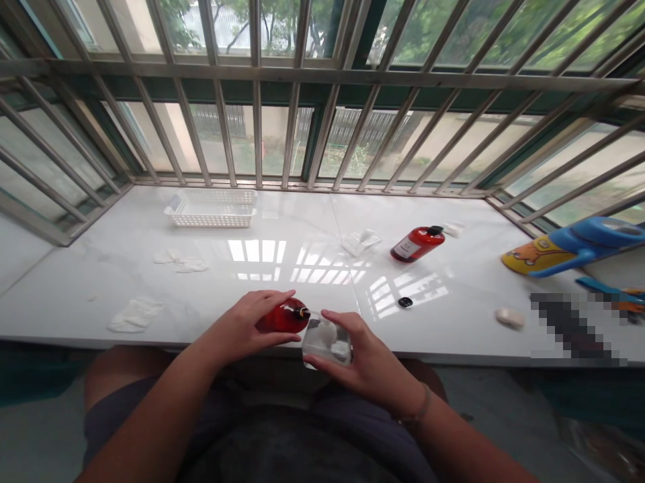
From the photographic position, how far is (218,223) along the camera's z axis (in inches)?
22.38

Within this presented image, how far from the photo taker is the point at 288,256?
4.853ft

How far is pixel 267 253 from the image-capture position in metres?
1.259

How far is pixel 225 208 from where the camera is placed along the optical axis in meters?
0.642

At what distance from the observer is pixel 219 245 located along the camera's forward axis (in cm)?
117.3

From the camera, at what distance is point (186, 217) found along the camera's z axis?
53.9 cm

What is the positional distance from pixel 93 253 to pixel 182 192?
13.67 inches

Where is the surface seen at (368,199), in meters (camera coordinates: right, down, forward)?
(0.173, -0.221, 0.898)

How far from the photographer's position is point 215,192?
0.632 m

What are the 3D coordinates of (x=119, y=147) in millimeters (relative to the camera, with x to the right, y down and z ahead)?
(-700, -439, 574)

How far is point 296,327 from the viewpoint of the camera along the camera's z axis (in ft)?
1.112

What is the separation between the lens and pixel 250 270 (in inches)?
59.61

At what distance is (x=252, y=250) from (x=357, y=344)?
3.481ft

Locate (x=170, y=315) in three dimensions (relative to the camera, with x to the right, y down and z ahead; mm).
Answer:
(-318, 208, 380)
